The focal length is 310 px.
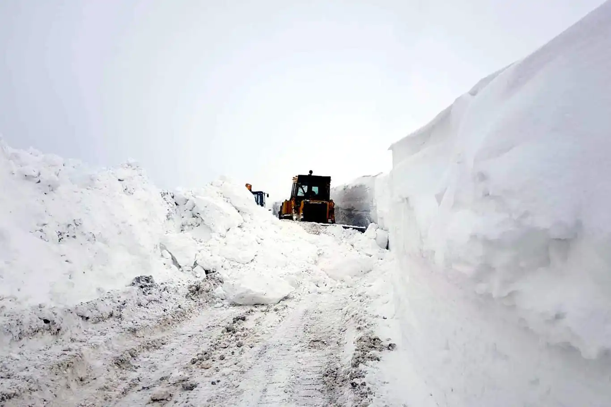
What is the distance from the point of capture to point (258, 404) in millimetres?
2727

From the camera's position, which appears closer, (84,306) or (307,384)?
(307,384)

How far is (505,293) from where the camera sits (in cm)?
157

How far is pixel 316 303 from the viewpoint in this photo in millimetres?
5809

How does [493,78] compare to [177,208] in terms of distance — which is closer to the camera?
[493,78]

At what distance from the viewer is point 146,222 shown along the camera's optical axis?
672 centimetres

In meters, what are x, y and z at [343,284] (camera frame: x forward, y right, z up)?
(7.08, 0.87, -1.86)

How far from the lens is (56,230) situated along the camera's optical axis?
485 centimetres

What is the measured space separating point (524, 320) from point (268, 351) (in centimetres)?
304

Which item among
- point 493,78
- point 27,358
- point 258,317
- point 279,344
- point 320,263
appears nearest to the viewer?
point 493,78

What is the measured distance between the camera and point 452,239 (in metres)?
2.08

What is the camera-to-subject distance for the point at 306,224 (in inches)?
559

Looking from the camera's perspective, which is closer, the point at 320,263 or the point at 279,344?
the point at 279,344

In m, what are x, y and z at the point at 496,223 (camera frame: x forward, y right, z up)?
(1.60, 0.99, -0.10)

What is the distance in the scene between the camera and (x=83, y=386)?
2.93m

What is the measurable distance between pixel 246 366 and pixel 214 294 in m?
2.84

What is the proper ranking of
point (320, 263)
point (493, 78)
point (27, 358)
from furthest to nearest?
1. point (320, 263)
2. point (27, 358)
3. point (493, 78)

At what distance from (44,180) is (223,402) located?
4.90m

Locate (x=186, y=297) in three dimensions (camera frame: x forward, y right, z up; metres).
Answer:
(5.67, -2.18, -1.72)

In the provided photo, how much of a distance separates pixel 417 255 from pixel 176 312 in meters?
3.85

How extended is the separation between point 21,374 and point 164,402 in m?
1.32

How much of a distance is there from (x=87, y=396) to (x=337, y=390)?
229cm

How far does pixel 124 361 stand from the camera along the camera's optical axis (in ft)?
11.1
